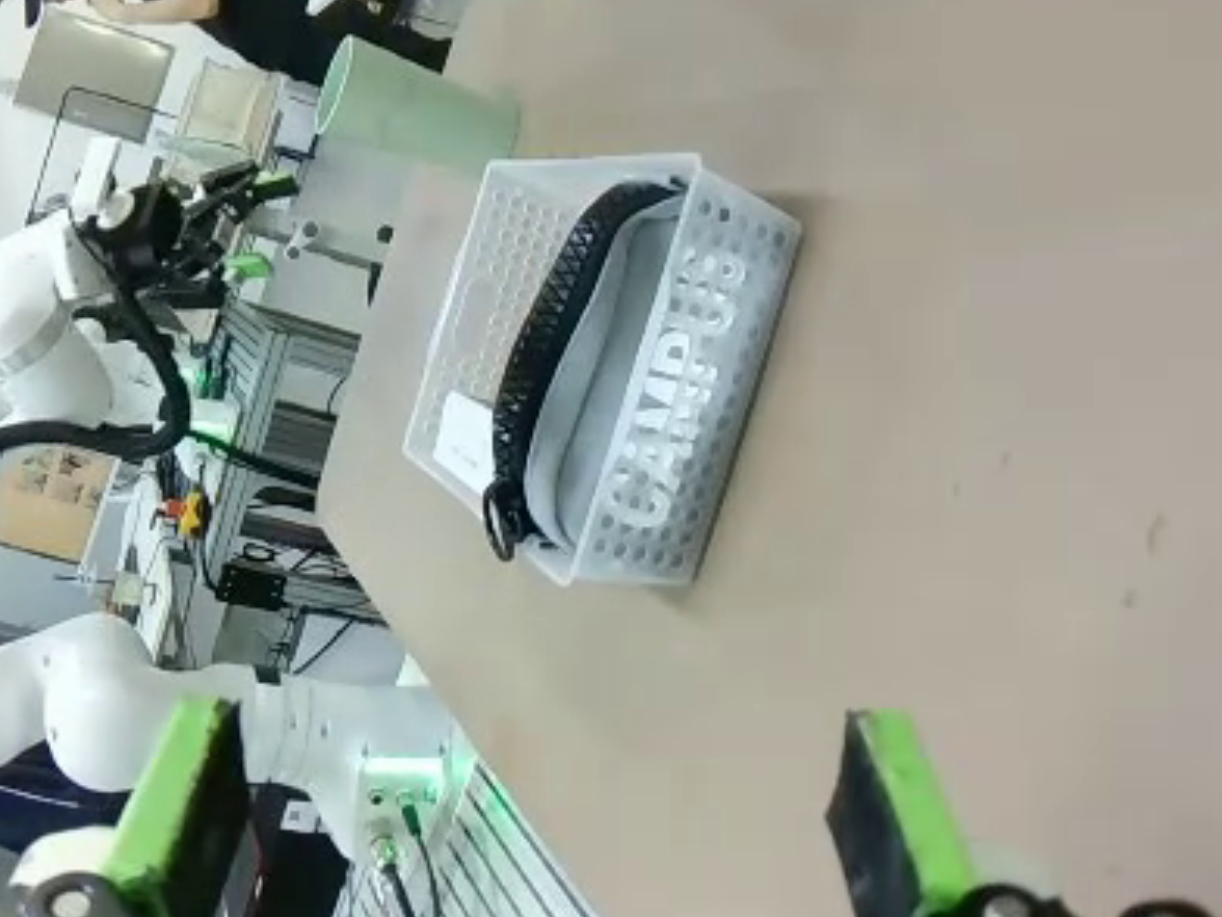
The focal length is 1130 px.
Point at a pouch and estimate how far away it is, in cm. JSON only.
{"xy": [600, 360], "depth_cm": 57.4}
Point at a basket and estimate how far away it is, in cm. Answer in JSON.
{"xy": [737, 341], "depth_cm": 54.6}
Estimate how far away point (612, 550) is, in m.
0.537
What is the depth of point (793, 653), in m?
0.477
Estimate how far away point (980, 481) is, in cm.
40.0
